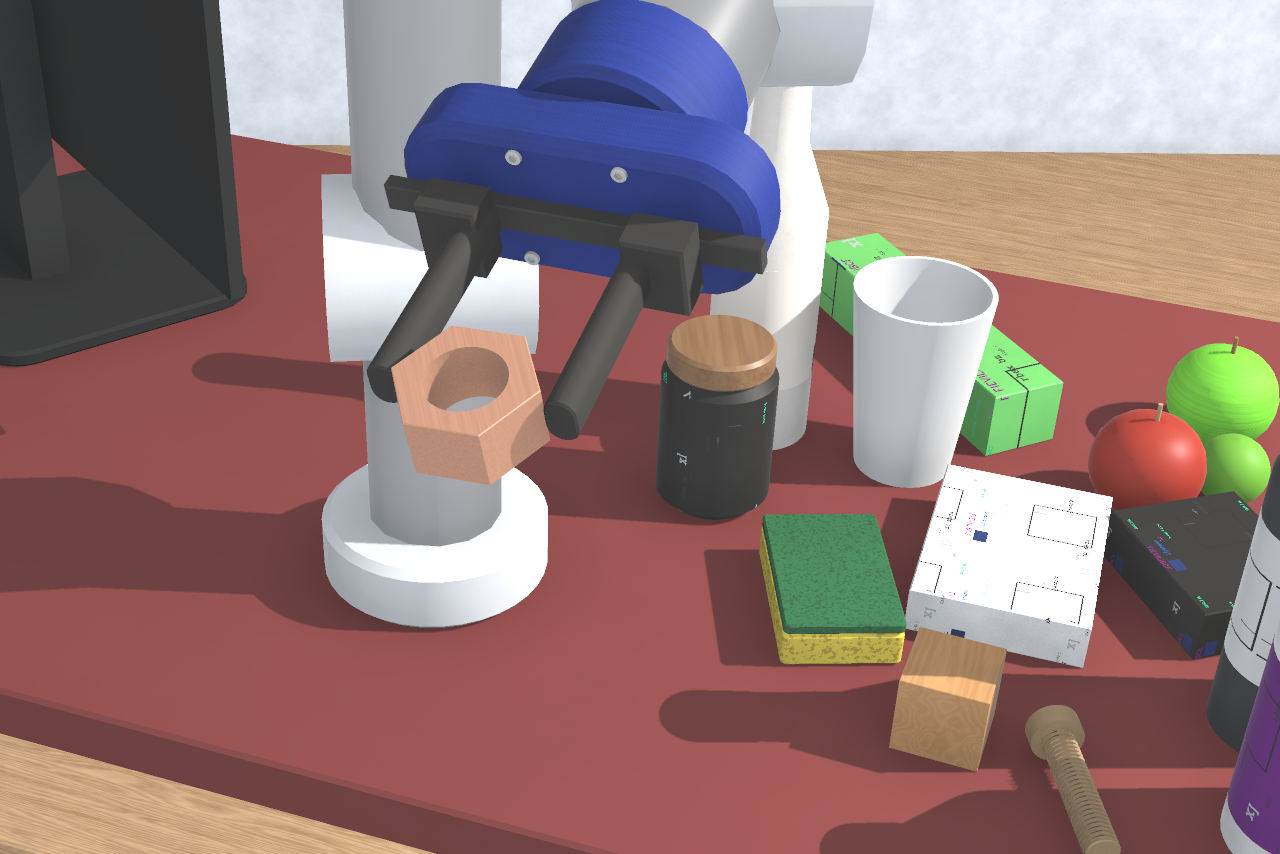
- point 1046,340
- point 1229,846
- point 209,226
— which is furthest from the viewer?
point 1046,340

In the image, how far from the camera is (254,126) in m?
3.29

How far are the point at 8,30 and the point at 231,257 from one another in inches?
9.58

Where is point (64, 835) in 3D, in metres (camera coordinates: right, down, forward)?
(-0.595, 0.422, 1.877)

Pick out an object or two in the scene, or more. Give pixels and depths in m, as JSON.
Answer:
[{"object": "nut", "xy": [475, 432], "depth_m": 0.486}, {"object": "jar", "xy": [717, 416], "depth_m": 0.928}]

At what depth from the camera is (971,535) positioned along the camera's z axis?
925mm

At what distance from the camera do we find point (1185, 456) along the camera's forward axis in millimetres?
953

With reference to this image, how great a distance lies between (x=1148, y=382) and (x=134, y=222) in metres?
0.67

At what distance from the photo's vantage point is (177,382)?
1.06 m

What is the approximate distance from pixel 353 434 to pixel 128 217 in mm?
300

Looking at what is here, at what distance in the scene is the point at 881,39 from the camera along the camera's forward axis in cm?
327.8

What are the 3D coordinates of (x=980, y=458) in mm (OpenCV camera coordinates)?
(193, 18, 1031)

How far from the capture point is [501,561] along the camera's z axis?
2.883 feet

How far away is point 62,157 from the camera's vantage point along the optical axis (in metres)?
1.31

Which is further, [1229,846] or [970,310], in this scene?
[970,310]

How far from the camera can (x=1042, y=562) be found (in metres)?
0.91

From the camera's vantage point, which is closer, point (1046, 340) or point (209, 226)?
point (209, 226)

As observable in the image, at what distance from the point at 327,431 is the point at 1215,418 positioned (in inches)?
19.68
